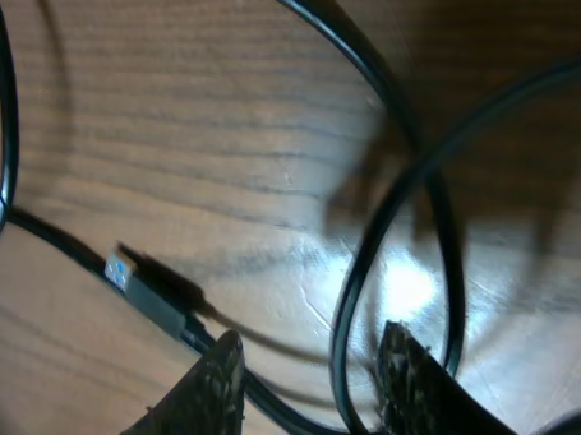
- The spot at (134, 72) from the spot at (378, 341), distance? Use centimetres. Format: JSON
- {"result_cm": 11.2}
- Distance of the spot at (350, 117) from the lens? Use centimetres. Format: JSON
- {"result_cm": 10.8}
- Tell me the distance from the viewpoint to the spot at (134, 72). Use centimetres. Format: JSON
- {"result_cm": 12.8}
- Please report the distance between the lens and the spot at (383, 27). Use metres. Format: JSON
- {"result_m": 0.098}
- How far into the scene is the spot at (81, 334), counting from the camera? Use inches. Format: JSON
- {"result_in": 7.3}
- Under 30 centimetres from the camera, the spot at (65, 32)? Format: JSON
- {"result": true}
